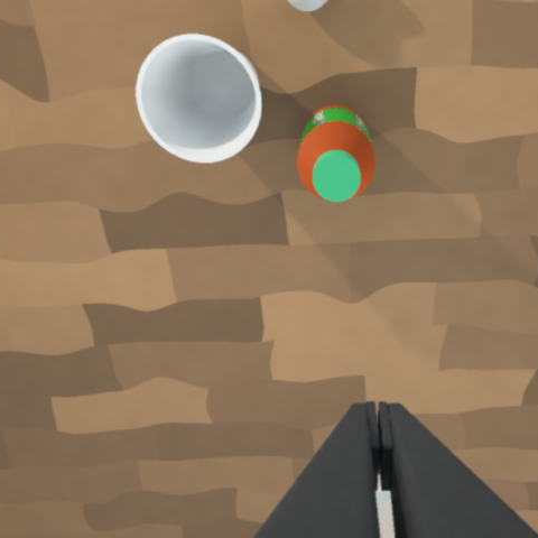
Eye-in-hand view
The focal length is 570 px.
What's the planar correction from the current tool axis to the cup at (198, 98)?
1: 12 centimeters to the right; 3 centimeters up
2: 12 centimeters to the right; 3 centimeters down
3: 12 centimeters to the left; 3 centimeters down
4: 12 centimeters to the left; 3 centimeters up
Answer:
4: 12 centimeters to the left; 3 centimeters up
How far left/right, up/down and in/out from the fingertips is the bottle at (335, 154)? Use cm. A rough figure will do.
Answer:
1 centimeter to the left; 1 centimeter up; 25 centimeters forward
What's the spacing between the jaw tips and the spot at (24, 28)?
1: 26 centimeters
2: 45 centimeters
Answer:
2: 45 centimeters
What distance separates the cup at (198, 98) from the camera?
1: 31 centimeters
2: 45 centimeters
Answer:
2: 45 centimeters
